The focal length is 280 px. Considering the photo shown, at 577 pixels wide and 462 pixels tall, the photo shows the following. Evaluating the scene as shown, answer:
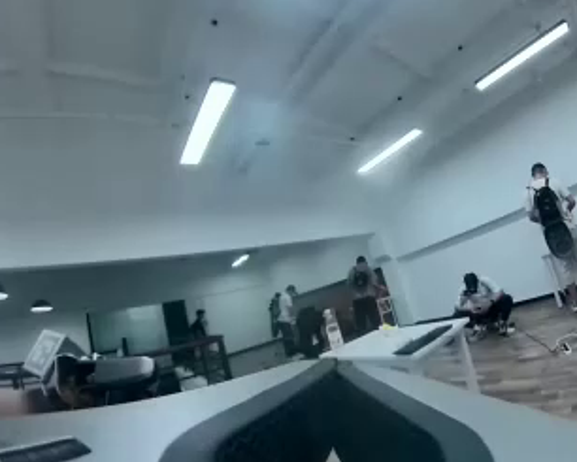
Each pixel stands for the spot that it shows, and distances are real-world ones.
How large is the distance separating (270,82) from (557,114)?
4.70 meters

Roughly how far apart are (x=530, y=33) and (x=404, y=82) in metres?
2.11

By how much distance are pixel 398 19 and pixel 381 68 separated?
795 millimetres

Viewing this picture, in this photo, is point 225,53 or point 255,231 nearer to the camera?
point 225,53

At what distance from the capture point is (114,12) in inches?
87.13

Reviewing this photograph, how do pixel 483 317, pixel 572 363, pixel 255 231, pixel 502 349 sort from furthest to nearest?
pixel 255 231, pixel 483 317, pixel 502 349, pixel 572 363

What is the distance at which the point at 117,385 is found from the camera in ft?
1.05

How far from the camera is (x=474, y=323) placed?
148.73 inches

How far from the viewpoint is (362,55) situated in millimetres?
3172

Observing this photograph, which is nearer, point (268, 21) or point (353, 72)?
point (268, 21)

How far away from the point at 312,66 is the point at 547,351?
4.29 m

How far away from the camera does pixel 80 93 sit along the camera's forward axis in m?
2.94

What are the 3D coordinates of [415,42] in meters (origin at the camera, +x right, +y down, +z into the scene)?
(1.612, -2.482, 3.032)

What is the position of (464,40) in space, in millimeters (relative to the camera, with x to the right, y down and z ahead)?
(2385, -2654, 2984)

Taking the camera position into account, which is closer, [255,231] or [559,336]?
[559,336]

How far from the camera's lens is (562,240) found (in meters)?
2.82

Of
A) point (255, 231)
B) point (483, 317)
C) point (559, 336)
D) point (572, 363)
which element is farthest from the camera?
point (255, 231)

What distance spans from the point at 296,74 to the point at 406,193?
3.98 metres

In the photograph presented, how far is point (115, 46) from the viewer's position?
8.414 ft

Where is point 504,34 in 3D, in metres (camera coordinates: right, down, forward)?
(2.976, -2.773, 2.776)

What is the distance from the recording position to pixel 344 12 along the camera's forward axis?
8.322 ft

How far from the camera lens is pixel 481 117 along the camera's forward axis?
4.41 metres

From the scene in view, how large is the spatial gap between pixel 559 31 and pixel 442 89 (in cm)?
189.8
